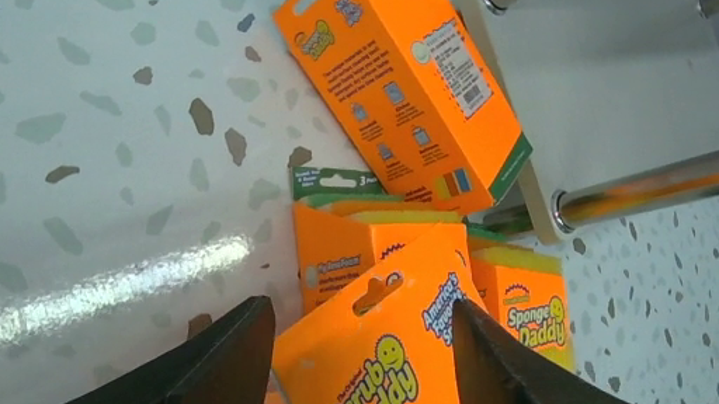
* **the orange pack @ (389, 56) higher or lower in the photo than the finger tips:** higher
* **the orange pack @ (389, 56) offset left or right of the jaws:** right 9 millimetres
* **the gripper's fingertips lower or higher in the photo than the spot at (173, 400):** higher
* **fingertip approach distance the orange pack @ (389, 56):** 181 millimetres
